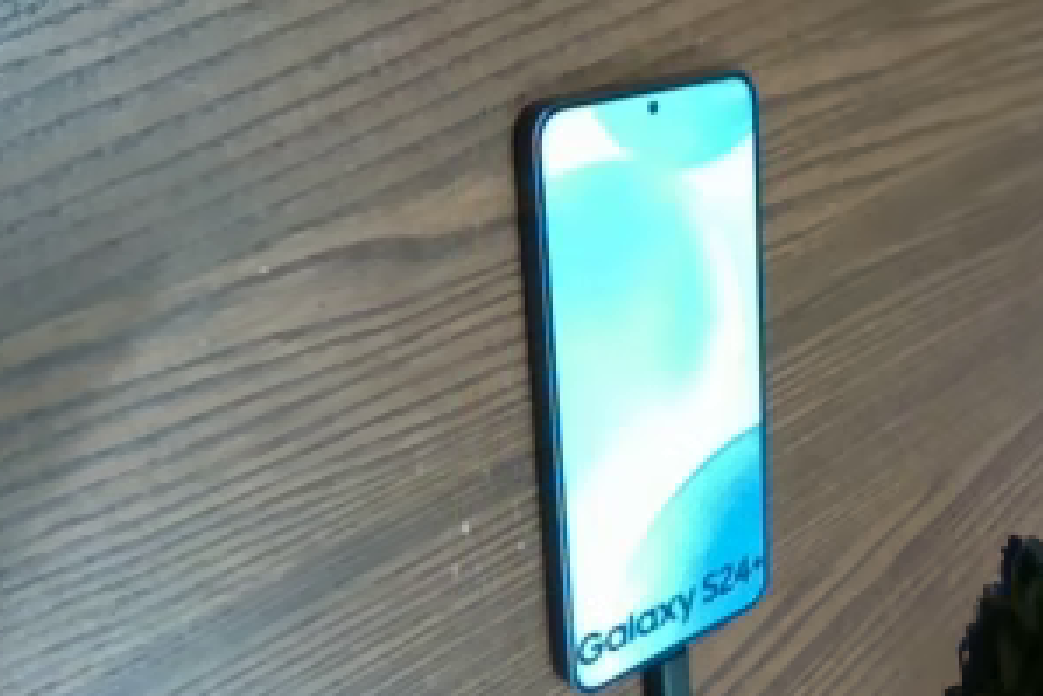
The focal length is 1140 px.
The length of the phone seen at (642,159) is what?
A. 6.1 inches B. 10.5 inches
A. 6.1 inches
